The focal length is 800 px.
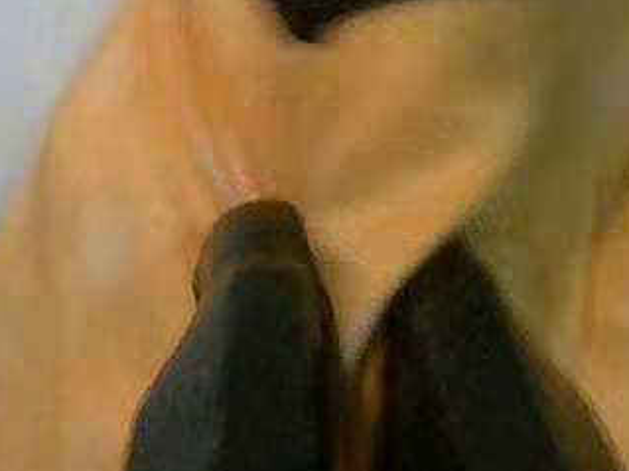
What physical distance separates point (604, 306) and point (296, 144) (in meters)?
0.040

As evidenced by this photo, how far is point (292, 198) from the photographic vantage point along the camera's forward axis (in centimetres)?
8.7

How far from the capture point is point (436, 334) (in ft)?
0.225

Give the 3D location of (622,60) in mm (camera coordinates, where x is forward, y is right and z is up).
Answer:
(88, 34, 19)

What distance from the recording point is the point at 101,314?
11.3 cm

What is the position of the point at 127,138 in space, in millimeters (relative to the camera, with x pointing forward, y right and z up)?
(115, -27, 14)

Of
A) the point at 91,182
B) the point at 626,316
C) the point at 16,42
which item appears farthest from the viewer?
the point at 16,42

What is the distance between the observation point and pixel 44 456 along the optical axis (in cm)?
11.7

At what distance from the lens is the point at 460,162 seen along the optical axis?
0.255 feet

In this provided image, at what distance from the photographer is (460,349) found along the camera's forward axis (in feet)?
0.221

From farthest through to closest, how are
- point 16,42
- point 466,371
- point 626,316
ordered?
point 16,42
point 626,316
point 466,371

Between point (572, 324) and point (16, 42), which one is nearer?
point (572, 324)

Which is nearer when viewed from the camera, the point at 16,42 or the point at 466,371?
the point at 466,371

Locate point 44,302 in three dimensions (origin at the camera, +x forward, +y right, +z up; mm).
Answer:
(122, -42, -10)

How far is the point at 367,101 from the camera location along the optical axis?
80 mm

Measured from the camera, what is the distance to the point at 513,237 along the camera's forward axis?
0.286 ft

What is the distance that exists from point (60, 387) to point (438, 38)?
75 millimetres

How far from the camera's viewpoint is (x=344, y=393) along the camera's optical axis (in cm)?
7.6

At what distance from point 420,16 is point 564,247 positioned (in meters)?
0.033

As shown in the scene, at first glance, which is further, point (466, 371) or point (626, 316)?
point (626, 316)

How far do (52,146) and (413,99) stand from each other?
0.075m

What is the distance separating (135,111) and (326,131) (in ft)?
0.137

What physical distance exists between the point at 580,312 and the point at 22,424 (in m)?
0.082
